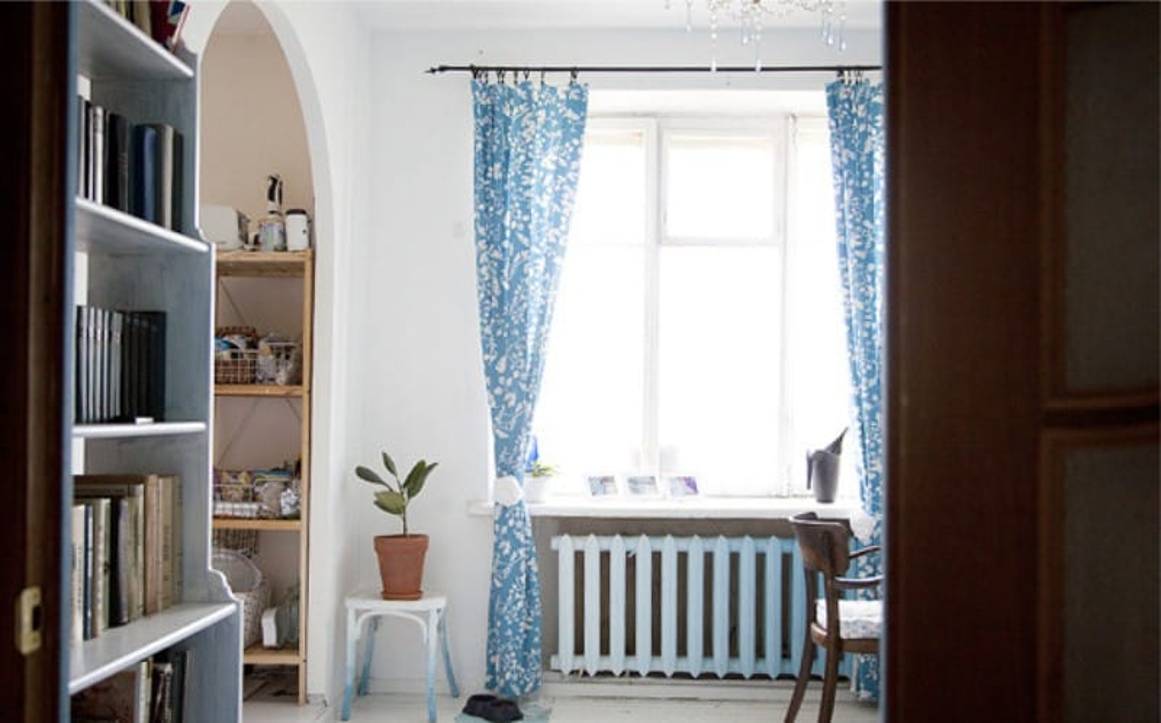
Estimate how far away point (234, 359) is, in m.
4.258
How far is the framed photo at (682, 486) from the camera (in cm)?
476.6
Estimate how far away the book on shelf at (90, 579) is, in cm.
198.7
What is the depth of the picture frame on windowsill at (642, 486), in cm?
478.3
